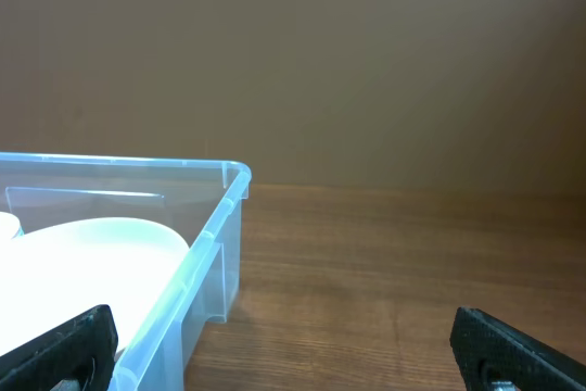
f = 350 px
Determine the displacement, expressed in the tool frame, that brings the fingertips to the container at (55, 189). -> left 26.4 cm, down 8.4 cm and forward 27.9 cm
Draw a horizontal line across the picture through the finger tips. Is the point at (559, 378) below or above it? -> below
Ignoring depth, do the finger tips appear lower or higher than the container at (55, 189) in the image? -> lower
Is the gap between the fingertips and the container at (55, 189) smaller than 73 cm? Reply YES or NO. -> YES
